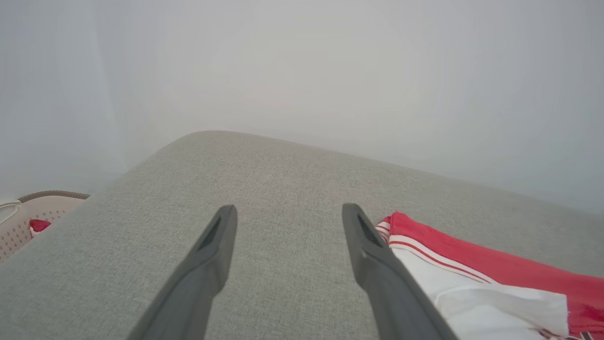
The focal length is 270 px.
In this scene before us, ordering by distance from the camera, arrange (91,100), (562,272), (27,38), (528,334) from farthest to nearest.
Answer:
(91,100) → (27,38) → (562,272) → (528,334)

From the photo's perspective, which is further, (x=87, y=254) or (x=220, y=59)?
(x=220, y=59)

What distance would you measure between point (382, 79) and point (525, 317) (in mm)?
491

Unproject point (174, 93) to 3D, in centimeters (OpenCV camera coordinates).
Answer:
(-34.3, -20.5, 69.8)

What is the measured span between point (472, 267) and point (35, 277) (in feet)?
1.333

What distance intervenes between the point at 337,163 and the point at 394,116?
26.6 centimetres

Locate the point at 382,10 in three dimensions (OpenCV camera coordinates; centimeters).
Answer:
(15.9, -31.3, 52.2)

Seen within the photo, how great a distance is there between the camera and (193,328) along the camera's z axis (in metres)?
0.062

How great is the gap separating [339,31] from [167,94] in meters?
0.473

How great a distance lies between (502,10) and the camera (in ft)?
1.597

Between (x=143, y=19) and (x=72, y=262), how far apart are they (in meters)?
0.614

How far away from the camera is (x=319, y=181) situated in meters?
0.385

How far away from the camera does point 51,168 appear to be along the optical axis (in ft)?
2.118

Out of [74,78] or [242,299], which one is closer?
[242,299]

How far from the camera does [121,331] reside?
0.188m

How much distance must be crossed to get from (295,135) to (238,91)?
180 millimetres

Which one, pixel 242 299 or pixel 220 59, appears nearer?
pixel 242 299

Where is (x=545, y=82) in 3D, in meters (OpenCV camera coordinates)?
(0.496, -0.180, 0.538)

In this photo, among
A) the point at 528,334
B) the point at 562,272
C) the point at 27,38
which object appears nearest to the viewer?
the point at 528,334

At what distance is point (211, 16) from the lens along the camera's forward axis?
58.6cm

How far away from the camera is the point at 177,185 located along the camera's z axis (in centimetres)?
34.5

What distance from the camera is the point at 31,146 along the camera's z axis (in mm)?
579

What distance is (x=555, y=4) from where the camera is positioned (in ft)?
1.525
